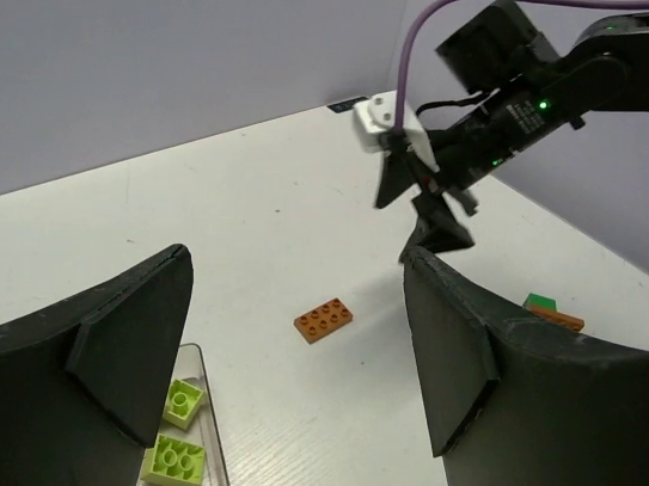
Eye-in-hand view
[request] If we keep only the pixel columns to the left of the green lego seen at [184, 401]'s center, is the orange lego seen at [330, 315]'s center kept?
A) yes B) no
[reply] B
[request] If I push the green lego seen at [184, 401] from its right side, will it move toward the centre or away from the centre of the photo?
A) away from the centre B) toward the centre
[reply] A
